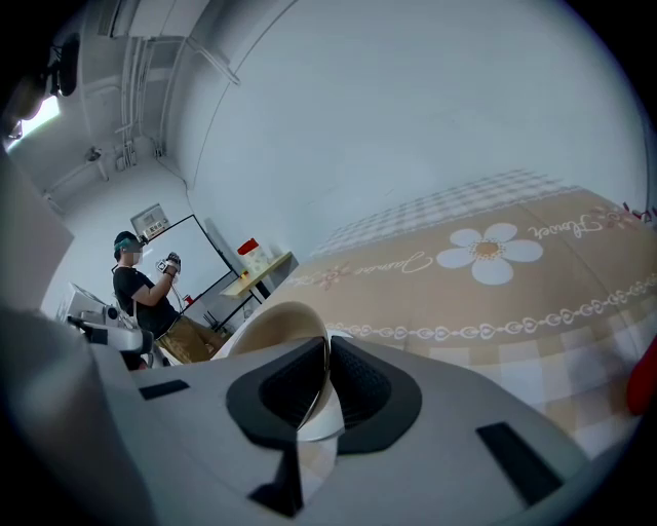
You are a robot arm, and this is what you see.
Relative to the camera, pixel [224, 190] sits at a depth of 1394 millimeters.
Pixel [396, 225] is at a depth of 492 millimeters.
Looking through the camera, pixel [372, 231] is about 563 millimeters away.
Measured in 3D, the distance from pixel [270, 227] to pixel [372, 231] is 1078 millimeters.
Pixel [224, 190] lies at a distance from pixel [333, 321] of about 1803 millimeters.
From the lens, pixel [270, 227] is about 1365 millimeters away.
